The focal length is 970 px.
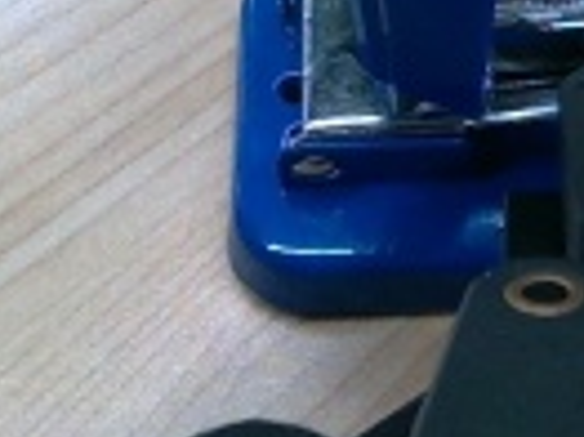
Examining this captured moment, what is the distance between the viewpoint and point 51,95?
0.453 feet

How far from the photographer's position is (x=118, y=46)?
14.1 cm

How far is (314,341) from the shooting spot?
11.6 cm

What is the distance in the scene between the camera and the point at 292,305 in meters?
0.115

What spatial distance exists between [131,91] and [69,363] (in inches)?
1.48

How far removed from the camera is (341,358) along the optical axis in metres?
0.115

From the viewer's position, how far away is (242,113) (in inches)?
4.72

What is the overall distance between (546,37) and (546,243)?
26 mm

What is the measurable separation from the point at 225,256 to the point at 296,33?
0.093 ft

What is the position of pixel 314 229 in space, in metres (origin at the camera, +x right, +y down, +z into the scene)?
(0.003, 0.001, 0.111)

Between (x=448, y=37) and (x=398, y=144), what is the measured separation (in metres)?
0.015

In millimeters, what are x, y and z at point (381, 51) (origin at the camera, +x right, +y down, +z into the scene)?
(9, -17, 101)

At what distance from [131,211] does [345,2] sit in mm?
37

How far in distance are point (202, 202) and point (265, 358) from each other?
0.89 inches

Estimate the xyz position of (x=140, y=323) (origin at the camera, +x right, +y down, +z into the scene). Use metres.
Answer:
(-0.016, 0.012, 0.120)

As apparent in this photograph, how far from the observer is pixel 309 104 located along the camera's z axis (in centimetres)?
10.9

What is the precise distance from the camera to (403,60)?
10.0cm

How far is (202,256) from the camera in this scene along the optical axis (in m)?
0.124
